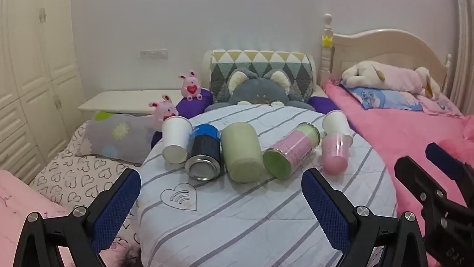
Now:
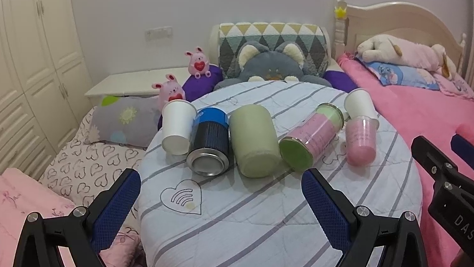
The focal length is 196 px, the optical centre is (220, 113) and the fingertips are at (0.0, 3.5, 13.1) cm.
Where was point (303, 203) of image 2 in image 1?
[283, 203]
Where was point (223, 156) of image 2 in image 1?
[216, 163]
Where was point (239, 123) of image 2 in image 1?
[229, 137]
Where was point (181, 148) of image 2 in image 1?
[178, 157]
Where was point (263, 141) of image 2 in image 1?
[250, 151]
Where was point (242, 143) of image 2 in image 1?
[232, 153]
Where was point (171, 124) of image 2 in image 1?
[171, 136]
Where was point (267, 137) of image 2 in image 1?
[254, 149]
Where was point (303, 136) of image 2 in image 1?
[283, 148]
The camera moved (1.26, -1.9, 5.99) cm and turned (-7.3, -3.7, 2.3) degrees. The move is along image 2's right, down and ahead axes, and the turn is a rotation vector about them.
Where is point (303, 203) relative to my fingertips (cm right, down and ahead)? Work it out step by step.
Match in image 1: (283, 203)
Lens distortion: large, but it mostly cancels out here
Corrected for the turn = (283, 203) rotated by (7.3, 3.7, -2.3) degrees = (297, 173)
Parallax in y = 173 - 203 = -30 px
Pixels from centre = 173 - 113 = 60 px
Depth = (focal length · move down - pixels from centre · move ahead) / parallax = (196 · (-1.9) - 60 · 5.99) / (-30) = (-372.4 - 359.4) / (-30) = -731.8 / (-30) = 24.4 cm
Right of the camera ≈ 12.2 cm
Down from the camera ≈ 13.1 cm
Offset = (right, down, depth) - fingertips = (12.2, 13.1, 24.4) - (0.0, 3.5, 13.1) = (12.2, 9.6, 11.3) cm
Between the fingers? no
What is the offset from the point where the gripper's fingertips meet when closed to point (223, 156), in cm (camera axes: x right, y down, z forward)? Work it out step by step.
Match in image 1: (216, 163)
Lens distortion: small
Corrected for the turn = (216, 163) rotated by (7.3, 3.7, -2.3) degrees = (230, 137)
Parallax in y = 137 - 156 = -19 px
Pixels from centre = 137 - 113 = 24 px
Depth = (focal length · move down - pixels from centre · move ahead) / parallax = (196 · (-1.9) - 24 · 5.99) / (-19) = (-372.4 - 143.76) / (-19) = -516.16 / (-19) = 27.2 cm
Right of the camera = (x - centre x) · depth / focal length = (223 - 220) · 27.2 / 196 = 0.4 cm
Down from the camera = (y - centre y) · depth / focal length = (156 - 113) · 27.2 / 196 = 6.0 cm
Offset = (right, down, depth) - fingertips = (0.4, 6.0, 27.2) - (0.0, 3.5, 13.1) = (0.4, 2.5, 14.1) cm
Between the fingers? no
